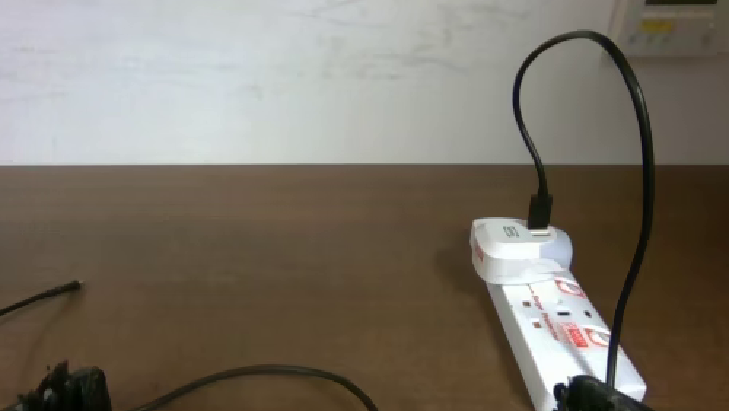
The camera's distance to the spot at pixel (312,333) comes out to 35 cm.
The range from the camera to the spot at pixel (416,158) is 64 cm.
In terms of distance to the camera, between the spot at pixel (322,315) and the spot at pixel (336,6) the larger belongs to the spot at pixel (336,6).
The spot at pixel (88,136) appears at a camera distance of 60 cm.
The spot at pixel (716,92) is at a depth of 62 cm.
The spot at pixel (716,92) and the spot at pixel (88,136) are 80 cm apart.
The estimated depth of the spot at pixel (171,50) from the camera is 56 cm.
